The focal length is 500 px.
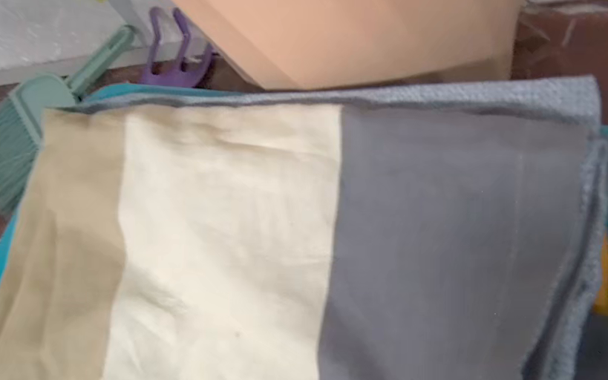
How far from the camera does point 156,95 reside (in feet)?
0.99

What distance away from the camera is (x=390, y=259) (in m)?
0.20

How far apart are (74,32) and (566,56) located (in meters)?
0.47

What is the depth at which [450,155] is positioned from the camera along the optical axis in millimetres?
192

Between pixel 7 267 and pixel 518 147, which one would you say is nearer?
pixel 518 147

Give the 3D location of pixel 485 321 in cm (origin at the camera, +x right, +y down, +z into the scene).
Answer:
(6.7, 4.5, 17.3)

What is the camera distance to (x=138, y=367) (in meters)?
0.24

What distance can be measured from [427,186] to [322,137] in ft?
0.17

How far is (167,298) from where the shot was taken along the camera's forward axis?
0.797ft

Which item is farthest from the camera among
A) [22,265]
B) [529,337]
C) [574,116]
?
[22,265]

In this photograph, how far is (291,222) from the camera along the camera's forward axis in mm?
220

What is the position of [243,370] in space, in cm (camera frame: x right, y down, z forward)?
(-2.5, 7.3, 21.3)

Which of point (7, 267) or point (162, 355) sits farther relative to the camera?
point (7, 267)

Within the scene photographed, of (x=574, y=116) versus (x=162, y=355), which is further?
(x=162, y=355)

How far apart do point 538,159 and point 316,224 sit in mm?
92

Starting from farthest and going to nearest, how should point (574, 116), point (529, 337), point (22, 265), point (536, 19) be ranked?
1. point (536, 19)
2. point (22, 265)
3. point (574, 116)
4. point (529, 337)

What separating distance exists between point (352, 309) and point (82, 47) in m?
0.49

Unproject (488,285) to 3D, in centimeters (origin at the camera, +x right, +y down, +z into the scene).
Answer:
(6.9, 3.3, 17.7)

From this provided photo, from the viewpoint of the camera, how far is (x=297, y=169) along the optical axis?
225 mm

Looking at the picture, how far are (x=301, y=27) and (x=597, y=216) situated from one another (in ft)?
0.46

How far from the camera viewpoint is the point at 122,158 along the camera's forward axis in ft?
0.89

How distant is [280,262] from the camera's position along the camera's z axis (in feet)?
0.71

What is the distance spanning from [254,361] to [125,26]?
0.42 m
